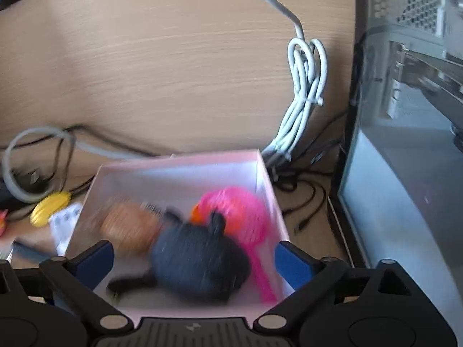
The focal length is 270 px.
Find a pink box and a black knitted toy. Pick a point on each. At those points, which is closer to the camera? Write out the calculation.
Pink box: at (176, 182), depth ≈ 32.6 cm
Black knitted toy: at (198, 262), depth ≈ 20.2 cm
Depths: 20.2 < 32.6
Answer: black knitted toy
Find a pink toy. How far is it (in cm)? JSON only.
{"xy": [246, 215], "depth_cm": 24.7}
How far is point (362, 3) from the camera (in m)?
0.154
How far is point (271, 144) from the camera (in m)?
0.322
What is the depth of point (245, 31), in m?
0.260
